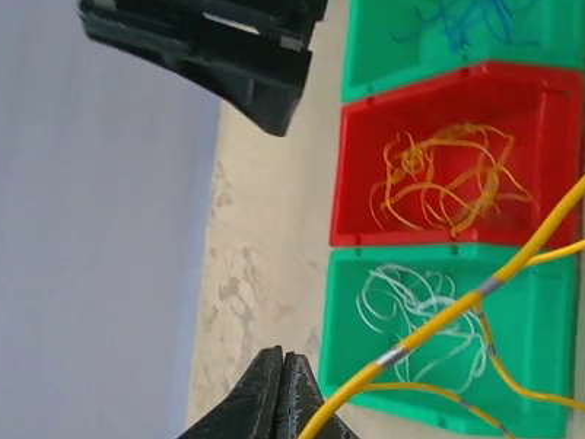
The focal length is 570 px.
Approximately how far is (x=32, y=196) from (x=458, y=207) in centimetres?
50.9

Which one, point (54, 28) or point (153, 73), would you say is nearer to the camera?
point (54, 28)

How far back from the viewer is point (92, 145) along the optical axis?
0.746 meters

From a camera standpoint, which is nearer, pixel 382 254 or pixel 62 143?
pixel 382 254

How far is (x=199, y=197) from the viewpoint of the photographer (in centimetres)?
81.1

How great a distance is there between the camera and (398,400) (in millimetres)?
391

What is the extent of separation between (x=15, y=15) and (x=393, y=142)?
49.6 cm

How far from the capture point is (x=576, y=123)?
1.214 ft

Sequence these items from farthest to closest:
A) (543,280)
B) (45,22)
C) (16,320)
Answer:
(45,22)
(16,320)
(543,280)

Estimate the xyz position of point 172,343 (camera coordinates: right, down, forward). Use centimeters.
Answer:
(-16.6, 17.4, 78.8)

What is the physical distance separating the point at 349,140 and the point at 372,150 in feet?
0.082

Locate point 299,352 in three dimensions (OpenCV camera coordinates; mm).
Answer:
(8, 140, 592)

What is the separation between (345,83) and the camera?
1.580ft

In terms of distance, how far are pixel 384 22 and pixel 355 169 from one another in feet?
0.445

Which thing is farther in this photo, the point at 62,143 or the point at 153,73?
the point at 153,73

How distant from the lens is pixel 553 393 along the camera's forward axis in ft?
1.123

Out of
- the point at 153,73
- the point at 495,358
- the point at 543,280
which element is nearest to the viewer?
the point at 543,280

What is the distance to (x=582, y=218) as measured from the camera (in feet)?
1.257

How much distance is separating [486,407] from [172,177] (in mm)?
543

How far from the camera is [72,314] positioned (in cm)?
71.6

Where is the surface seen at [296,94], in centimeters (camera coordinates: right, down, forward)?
(0.2, -5.7, 26.8)

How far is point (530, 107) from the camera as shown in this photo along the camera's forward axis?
41.3 cm

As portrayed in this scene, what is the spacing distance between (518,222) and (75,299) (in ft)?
1.801
